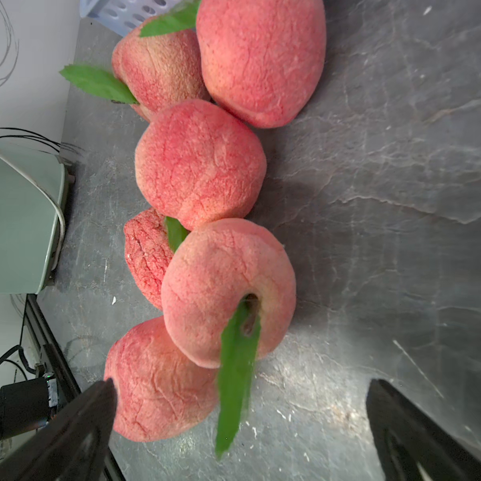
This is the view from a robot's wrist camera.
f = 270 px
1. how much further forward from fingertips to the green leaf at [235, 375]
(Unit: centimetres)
0.8
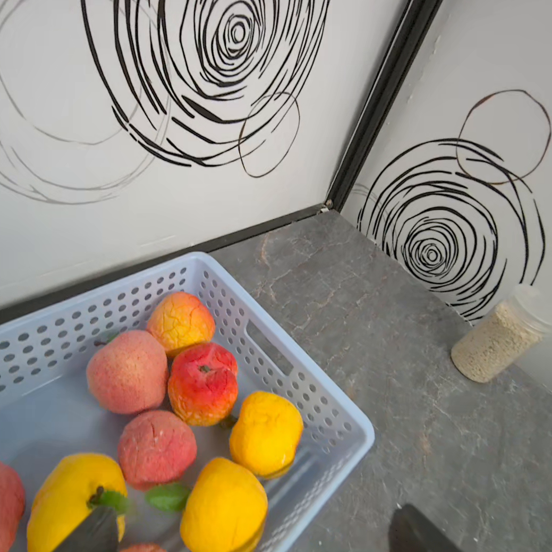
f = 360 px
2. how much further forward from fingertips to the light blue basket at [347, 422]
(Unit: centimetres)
18.6
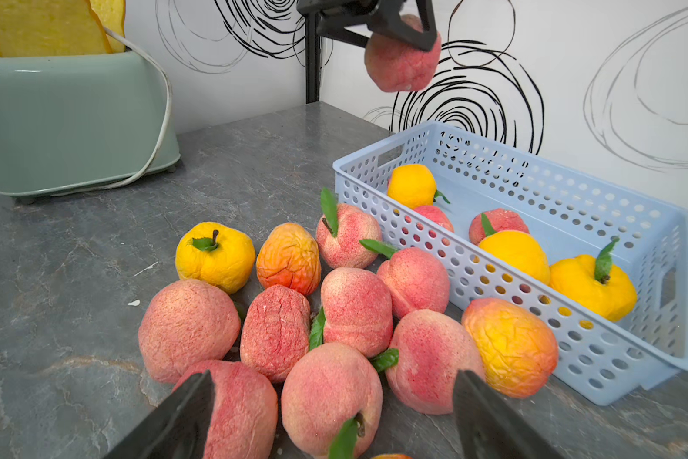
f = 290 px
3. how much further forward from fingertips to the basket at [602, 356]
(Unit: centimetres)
9.5
